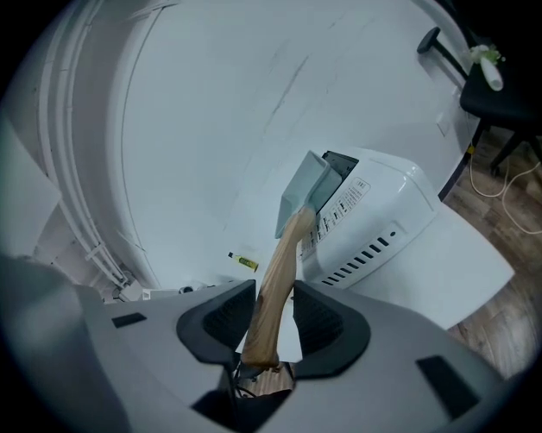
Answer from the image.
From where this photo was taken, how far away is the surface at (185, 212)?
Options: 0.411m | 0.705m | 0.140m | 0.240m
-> 0.705m
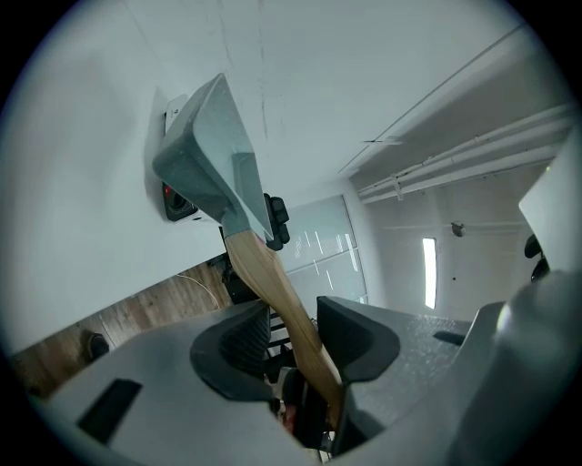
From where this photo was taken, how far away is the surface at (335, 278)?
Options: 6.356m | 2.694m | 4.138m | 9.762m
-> 2.694m
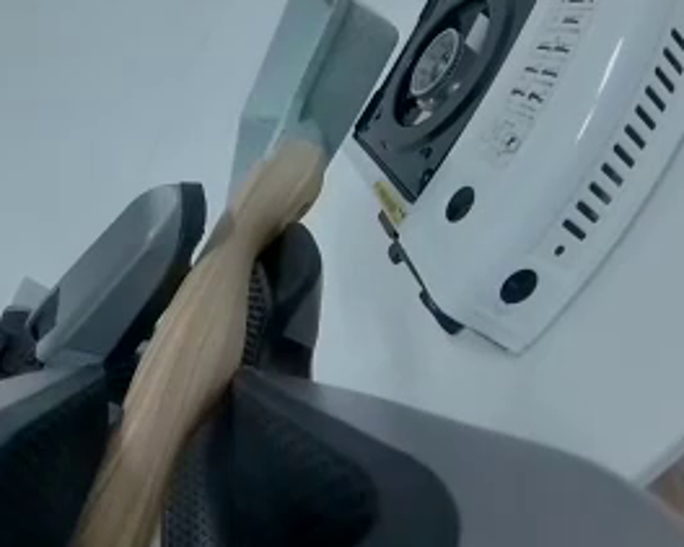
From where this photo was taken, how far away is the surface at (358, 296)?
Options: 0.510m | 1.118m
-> 0.510m
